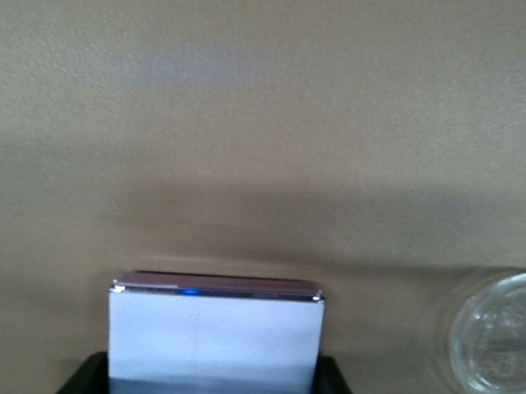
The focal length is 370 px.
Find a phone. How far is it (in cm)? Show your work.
Position in the image: (212, 353)
Endpoints: (110, 366), (313, 366)
Size in the image = 313 − 110 = 203 px
Actual size ≈ 7.3 cm
Distance from the camera = focal length × actual size / size in the image = 370 × 7.3 / 203 = 13.3 cm
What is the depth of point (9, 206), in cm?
13.5
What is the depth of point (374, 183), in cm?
13.6
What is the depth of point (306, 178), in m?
0.136
